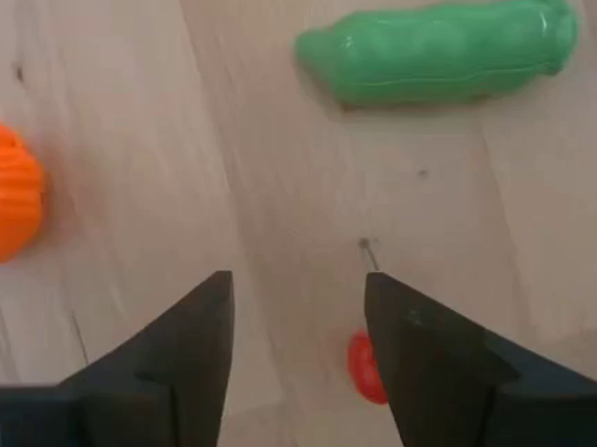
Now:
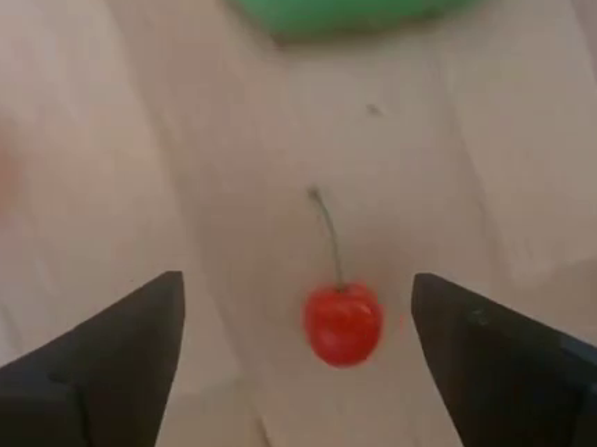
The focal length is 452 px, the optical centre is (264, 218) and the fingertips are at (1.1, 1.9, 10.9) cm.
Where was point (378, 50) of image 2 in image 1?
[432, 122]
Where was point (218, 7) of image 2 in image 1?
[294, 73]
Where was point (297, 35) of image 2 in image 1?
[363, 104]
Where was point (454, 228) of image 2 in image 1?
[487, 285]
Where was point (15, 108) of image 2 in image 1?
[107, 145]
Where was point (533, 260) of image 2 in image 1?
[558, 321]
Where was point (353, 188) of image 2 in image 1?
[399, 241]
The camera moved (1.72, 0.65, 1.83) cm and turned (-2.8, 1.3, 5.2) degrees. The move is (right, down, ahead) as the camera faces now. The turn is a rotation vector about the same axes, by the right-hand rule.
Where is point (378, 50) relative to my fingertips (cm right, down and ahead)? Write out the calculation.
In image 1: (432, 122)
Lens distortion: small
Without the rotation = (432, 122) rotated by (2.8, -1.3, -5.2) degrees = (412, 85)
Shift in y = 85 − 50 = 35 px
Pixels from centre = 85 − 218 = -133 px
Depth = (focal length × move down − pixels from centre × move ahead) ÷ shift = (452 × 0.65 − (-133) × 1.83) ÷ 35 = (293.8 − (-243.39)) ÷ 35 = 537.19 ÷ 35 = 15.3 cm
Right of the camera = (x − centre x) × depth ÷ focal length = (378 − 264) × 15.3 ÷ 452 = 3.9 cm
Down from the camera = (y − centre y) × depth ÷ focal length = (50 − 218) × 15.3 ÷ 452 = -5.7 cm
From the fingertips = (right, down, depth) − fingertips = (3.9, -5.7, 15.3) − (1.1, 1.9, 10.9) = (2.8, -7.6, 4.4) cm
Would closing now pinch that exact spot? no
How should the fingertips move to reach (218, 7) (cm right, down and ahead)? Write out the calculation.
In image 1: (294, 73)
Lens distortion: small
Without the rotation = (294, 73) rotated by (2.8, -1.3, -5.2) degrees = (270, 47)
Shift in x = 270 − 218 = 52 px
Pixels from centre = 270 − 264 = 6 px
Depth = (focal length × move right − pixels from centre × move ahead) ÷ shift = (452 × 1.72 − 6 × 1.83) ÷ 52 = (777.44 − 10.98) ÷ 52 = 766.46 ÷ 52 = 14.7 cm
Right of the camera = (x − centre x) × depth ÷ focal length = (218 − 264) × 14.7 ÷ 452 = -1.5 cm
Down from the camera = (y − centre y) × depth ÷ focal length = (7 − 218) × 14.7 ÷ 452 = -6.9 cm
From the fingertips = (right, down, depth) − fingertips = (-1.5, -6.9, 14.7) − (1.1, 1.9, 10.9) = (-2.6, -8.8, 3.8) cm
Would closing now pinch that exact spot? no
